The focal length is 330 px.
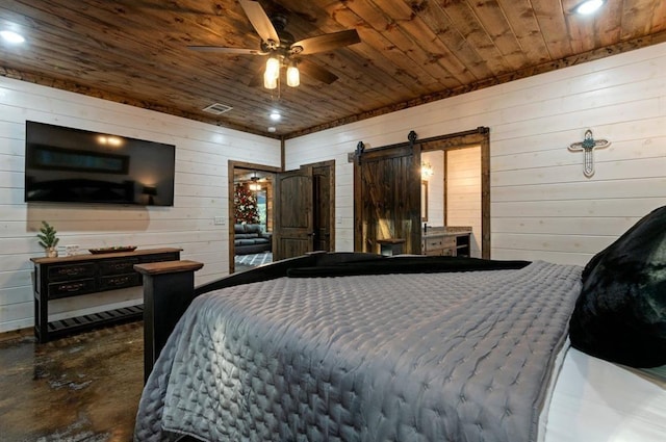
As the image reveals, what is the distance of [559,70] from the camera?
3135 mm

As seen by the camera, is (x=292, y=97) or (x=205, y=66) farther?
(x=292, y=97)

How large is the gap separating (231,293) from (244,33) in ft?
7.32

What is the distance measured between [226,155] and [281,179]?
1038 mm

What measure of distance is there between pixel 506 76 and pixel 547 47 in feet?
1.80

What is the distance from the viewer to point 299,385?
0.91 m

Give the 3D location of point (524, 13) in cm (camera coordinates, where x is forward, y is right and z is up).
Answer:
(241, 142, 154)

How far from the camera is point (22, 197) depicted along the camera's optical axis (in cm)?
331

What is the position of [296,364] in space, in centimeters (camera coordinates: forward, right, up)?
(93, -11, -41)

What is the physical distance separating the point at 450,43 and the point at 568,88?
1287 millimetres

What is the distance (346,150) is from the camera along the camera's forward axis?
491 cm

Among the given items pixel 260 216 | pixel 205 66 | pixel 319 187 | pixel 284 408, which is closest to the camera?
pixel 284 408

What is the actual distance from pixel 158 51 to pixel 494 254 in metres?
3.85

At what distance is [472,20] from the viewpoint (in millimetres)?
2492

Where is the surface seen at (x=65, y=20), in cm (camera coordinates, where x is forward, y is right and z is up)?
(246, -202, 151)

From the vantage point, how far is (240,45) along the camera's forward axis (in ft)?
9.31

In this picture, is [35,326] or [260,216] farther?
[260,216]

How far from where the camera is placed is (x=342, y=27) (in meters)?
2.57

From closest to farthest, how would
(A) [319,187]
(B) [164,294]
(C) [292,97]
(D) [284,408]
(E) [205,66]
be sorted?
(D) [284,408]
(B) [164,294]
(E) [205,66]
(C) [292,97]
(A) [319,187]

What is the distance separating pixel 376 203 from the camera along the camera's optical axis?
180 inches

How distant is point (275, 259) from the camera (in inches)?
229

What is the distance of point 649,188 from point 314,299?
312 centimetres

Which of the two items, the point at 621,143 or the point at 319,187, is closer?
the point at 621,143
